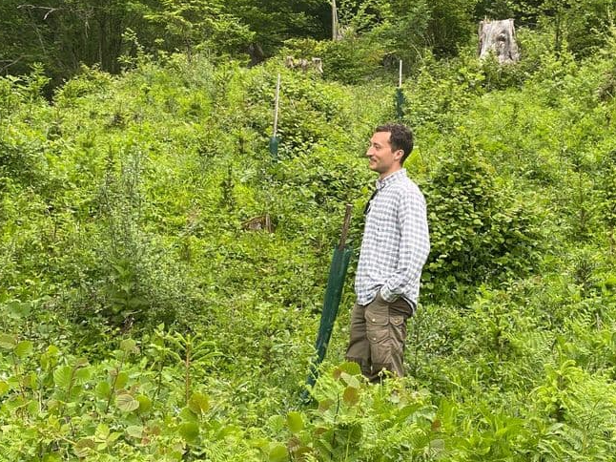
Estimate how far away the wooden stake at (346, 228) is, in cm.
462.9
